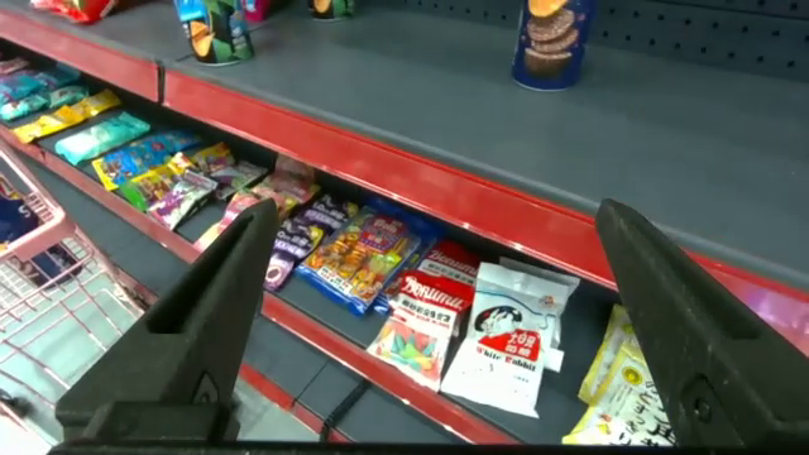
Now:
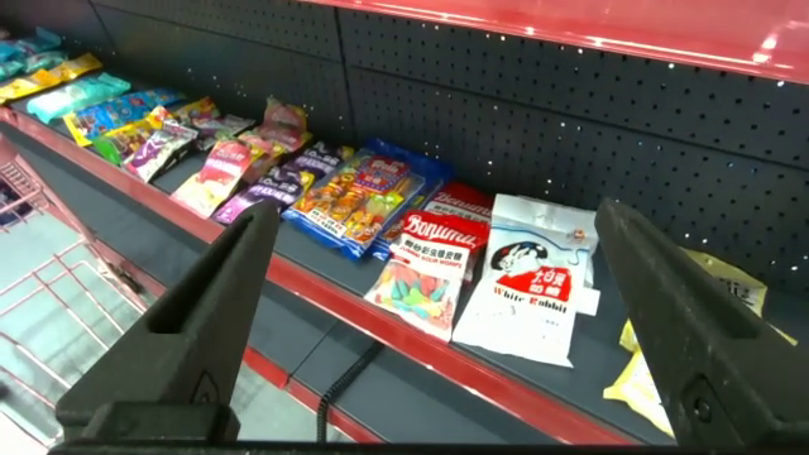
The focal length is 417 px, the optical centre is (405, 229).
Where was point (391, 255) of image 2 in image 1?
[390, 311]
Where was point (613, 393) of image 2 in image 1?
[570, 440]
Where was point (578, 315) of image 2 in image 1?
[545, 371]
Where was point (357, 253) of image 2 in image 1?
[361, 309]
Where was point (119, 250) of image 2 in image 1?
[133, 275]
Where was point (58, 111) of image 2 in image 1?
[85, 154]
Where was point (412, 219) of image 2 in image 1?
[409, 280]
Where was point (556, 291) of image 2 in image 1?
[527, 352]
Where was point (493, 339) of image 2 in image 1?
[474, 391]
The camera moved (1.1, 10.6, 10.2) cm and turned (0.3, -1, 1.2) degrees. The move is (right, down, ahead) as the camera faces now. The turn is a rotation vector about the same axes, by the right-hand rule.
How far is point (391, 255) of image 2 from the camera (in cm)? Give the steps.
Match in image 1: (390, 311)
Lens distortion: small
Without the rotation = (390, 311) rotated by (-0.3, 1, -1.2) degrees = (399, 313)
Shift in y = 313 - 255 = 58 px
Pixels from centre = 313 - 229 = 84 px
Depth = (focal length × move down - pixels from centre × move ahead) / shift = (417 × 10.6 - 84 × 10.2) / 58 = (4420.2 - 856.8) / 58 = 3563.4 / 58 = 61.4 cm
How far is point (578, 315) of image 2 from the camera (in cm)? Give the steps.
Match in image 1: (545, 371)
Lens distortion: small
Without the rotation = (545, 371) rotated by (-0.3, 1, -1.2) degrees = (556, 371)
Shift in y = 371 - 315 = 56 px
Pixels from centre = 371 - 229 = 142 px
Depth = (focal length × move down - pixels from centre × move ahead) / shift = (417 × 10.6 - 142 × 10.2) / 56 = (4420.2 - 1448.4) / 56 = 2971.8 / 56 = 53.1 cm
